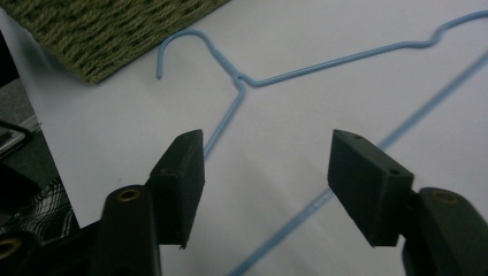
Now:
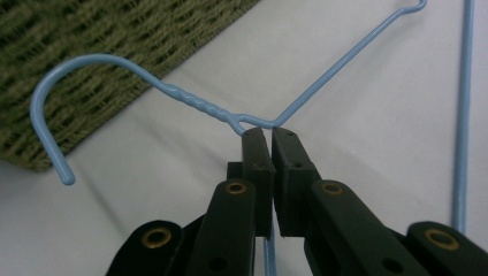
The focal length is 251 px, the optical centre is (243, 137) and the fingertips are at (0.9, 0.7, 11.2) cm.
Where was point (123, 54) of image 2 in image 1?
[161, 2]
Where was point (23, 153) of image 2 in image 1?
[83, 67]
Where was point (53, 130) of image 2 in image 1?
[105, 54]
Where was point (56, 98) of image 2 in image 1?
[112, 28]
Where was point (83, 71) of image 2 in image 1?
[132, 11]
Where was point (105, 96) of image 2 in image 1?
[144, 33]
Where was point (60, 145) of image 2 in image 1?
[108, 66]
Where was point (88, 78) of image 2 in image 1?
[134, 17]
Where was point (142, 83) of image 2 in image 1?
[171, 28]
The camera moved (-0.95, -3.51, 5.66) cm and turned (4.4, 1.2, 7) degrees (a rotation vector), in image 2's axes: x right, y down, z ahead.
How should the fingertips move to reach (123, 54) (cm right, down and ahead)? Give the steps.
In image 1: (161, 2)
Lens distortion: small
Corrected for the turn = (161, 2) rotated by (-4.4, -1.2, -7) degrees = (144, 36)
Disparity in x = 144 - 123 = 21 px
Pixels from centre = 144 - 243 = -99 px
Depth = (focal length · move right - pixels from centre · move ahead) / disparity = (251 · (-0.95) - (-99) · 5.66) / 21 = (-238.45 - (-560.34)) / 21 = 321.89 / 21 = 15.3 cm
Right of the camera = (x - centre x) · depth / focal length = (123 - 243) · 15.3 / 251 = -7.3 cm
Down from the camera = (y - centre y) · depth / focal length = (54 - 137) · 15.3 / 251 = -5.1 cm
From the fingertips = (right, down, depth) - fingertips = (-7.3, -5.1, 15.3) - (0.9, 0.7, 11.2) = (-8.2, -5.8, 4.1) cm
Between the fingers? no
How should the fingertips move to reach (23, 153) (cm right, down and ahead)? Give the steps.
In image 1: (83, 67)
Lens distortion: small
Corrected for the turn = (83, 67) rotated by (-4.4, -1.2, -7) degrees = (72, 107)
Disparity in x = 72 - 23 = 49 px
Pixels from centre = 72 - 243 = -171 px
Depth = (focal length · move right - pixels from centre · move ahead) / disparity = (251 · (-0.95) - (-171) · 5.66) / 49 = (-238.45 - (-967.86)) / 49 = 729.41 / 49 = 14.9 cm
Right of the camera = (x - centre x) · depth / focal length = (23 - 243) · 14.9 / 251 = -13.1 cm
Down from the camera = (y - centre y) · depth / focal length = (153 - 137) · 14.9 / 251 = 0.9 cm
From the fingertips = (right, down, depth) - fingertips = (-13.1, 0.9, 14.9) - (0.9, 0.7, 11.2) = (-14.0, 0.2, 3.7) cm
Between the fingers? no
